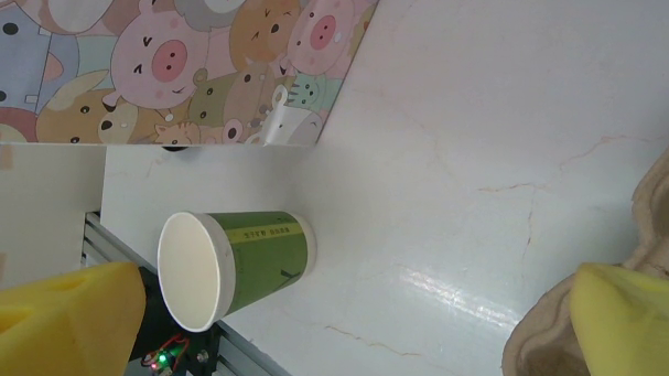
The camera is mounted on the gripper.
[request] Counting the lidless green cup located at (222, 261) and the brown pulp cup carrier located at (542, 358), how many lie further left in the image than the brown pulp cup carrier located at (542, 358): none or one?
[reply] one
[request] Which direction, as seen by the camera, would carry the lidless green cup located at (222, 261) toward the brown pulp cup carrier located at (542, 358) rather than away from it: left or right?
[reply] right
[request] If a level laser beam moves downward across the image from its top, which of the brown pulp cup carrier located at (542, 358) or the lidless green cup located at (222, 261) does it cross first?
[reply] the lidless green cup
